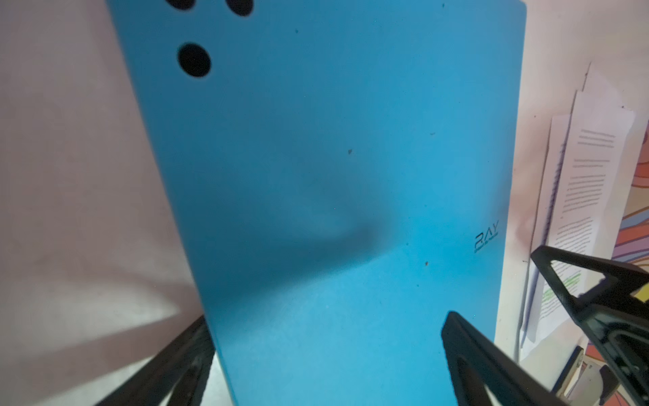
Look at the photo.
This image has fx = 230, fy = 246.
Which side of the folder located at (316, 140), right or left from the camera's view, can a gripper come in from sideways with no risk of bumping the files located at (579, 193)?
Left
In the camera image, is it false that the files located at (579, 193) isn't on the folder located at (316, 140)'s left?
No
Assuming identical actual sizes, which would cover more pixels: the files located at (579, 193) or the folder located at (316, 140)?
The folder
